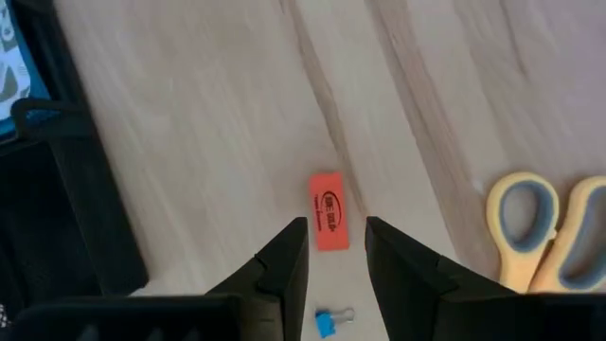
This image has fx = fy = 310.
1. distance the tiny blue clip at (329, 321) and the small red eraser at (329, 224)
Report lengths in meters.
0.065 meters
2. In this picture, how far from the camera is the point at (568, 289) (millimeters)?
182 millimeters
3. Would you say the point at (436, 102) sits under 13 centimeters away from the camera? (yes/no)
no
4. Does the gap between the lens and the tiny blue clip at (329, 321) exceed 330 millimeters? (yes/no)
no
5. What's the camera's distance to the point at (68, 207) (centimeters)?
20.7 centimeters
